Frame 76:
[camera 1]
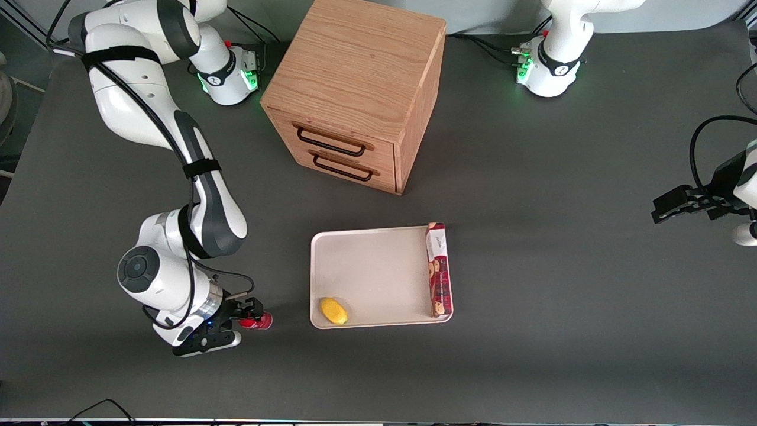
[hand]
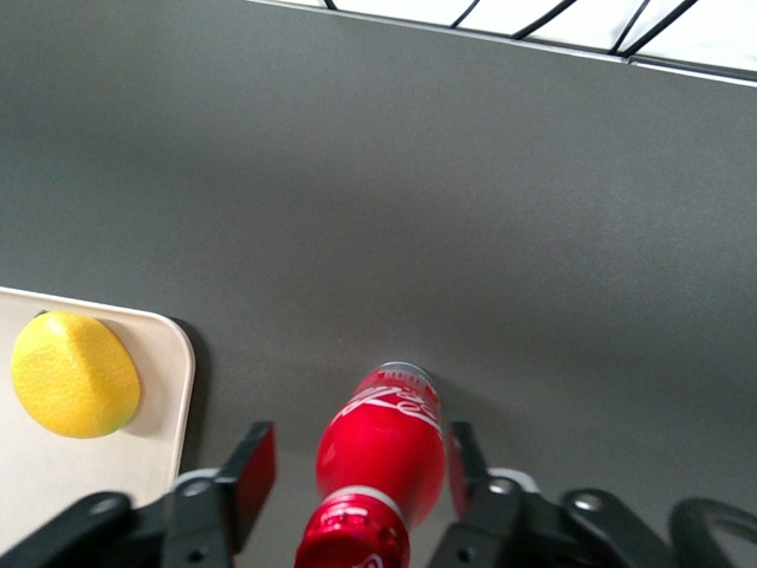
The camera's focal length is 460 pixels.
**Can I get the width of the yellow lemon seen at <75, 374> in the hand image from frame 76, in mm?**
82

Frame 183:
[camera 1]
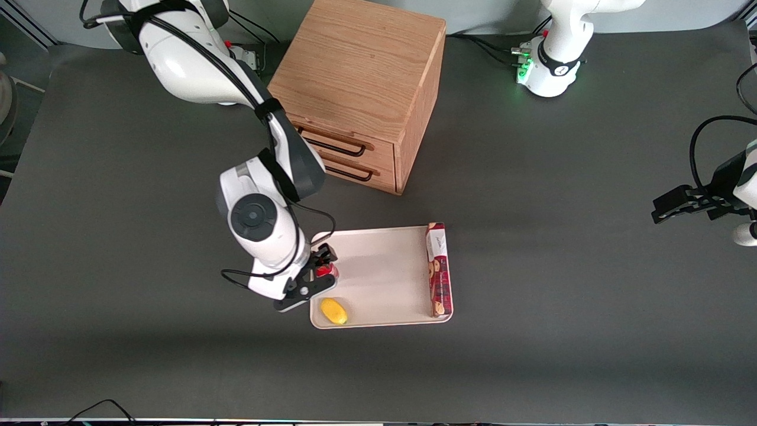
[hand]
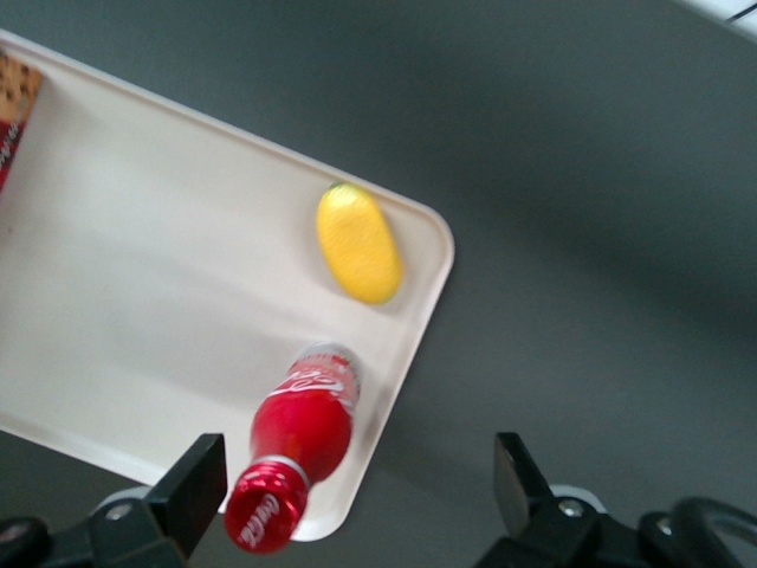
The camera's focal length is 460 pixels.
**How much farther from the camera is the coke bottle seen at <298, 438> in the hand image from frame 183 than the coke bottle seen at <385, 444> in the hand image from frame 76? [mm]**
54

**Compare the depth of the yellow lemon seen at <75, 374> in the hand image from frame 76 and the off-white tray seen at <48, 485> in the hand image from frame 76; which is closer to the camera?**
yellow lemon

